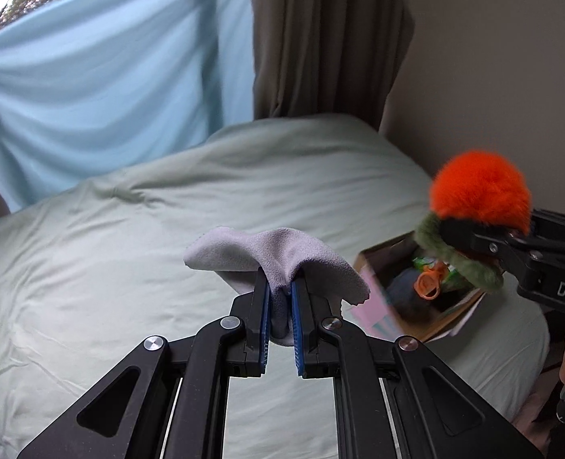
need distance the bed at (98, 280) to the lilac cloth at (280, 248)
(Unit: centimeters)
Approx. 45.3 cm
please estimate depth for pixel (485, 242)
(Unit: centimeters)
Approx. 9.8 cm
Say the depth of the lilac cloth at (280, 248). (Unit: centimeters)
Approx. 11.6 cm
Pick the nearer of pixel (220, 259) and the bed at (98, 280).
Pixel (220, 259)
